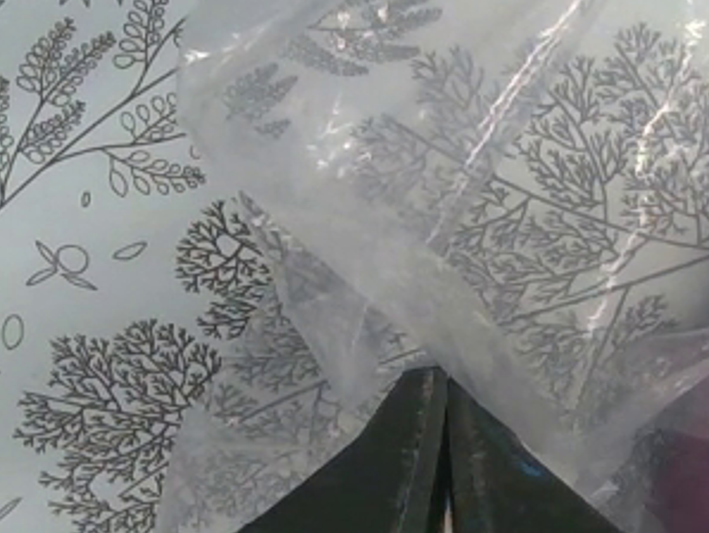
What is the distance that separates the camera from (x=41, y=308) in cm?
18.0

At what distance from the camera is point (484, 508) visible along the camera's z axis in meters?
0.087

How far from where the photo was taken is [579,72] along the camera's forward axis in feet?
0.503

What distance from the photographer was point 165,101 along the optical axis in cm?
16.3

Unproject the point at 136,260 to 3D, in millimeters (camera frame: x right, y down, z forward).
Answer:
(-39, -1, 175)

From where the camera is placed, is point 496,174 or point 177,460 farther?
point 177,460

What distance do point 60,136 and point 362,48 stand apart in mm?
55

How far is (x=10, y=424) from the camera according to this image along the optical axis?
19.1 cm

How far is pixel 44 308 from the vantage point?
180mm

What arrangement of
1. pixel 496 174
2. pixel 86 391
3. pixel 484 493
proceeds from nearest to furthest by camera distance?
pixel 484 493
pixel 496 174
pixel 86 391

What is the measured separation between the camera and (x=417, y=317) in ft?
0.554

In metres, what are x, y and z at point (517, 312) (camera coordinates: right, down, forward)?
(0.030, 0.008, 0.168)

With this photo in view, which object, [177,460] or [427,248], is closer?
[427,248]

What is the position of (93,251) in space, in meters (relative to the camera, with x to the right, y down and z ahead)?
(-0.047, -0.003, 0.175)

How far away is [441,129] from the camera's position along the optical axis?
15.8cm

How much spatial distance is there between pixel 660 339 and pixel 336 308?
2.33 inches

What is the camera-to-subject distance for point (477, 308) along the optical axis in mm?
168

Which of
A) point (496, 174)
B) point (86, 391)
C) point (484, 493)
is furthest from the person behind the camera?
point (86, 391)

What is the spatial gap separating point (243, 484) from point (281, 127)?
0.248ft

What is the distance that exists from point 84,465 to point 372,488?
0.116m

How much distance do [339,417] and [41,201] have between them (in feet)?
0.222

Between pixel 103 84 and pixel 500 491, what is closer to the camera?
pixel 500 491

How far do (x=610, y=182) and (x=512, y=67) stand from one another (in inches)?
1.03
